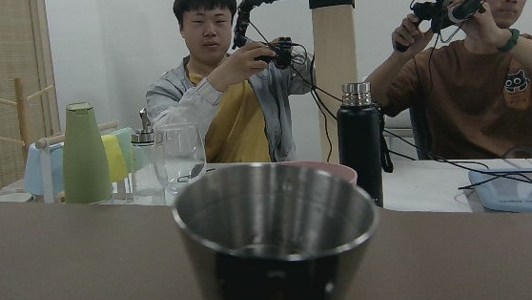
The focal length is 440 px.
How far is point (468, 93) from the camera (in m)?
1.342
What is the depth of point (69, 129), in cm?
66.8
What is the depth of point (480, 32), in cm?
114.9
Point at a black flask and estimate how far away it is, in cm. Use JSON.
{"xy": [358, 134], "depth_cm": 74.2}
